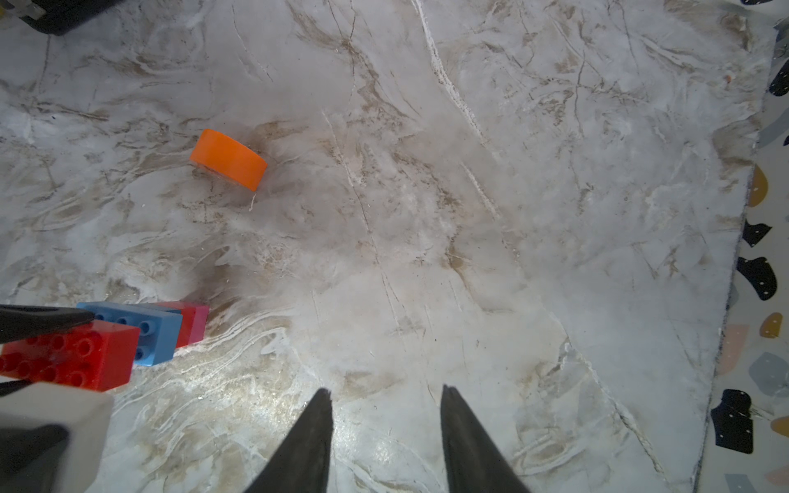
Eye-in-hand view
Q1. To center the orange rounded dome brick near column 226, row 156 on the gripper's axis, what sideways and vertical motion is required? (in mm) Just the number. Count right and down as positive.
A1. (-152, -41)

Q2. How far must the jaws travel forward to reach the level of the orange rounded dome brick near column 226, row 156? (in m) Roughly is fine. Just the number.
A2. 0.20

